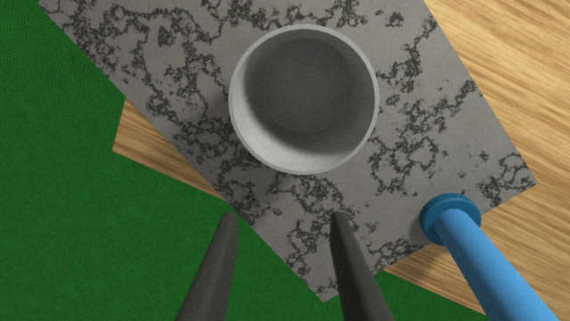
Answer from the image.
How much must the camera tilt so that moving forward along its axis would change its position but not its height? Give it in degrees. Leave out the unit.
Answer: 68
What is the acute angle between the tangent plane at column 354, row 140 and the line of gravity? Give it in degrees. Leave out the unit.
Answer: 3
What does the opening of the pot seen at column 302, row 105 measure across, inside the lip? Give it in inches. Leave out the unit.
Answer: 6.0
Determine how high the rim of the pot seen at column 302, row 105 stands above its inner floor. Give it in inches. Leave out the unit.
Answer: 5.1
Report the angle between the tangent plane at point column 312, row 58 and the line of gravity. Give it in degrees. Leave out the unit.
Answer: 90
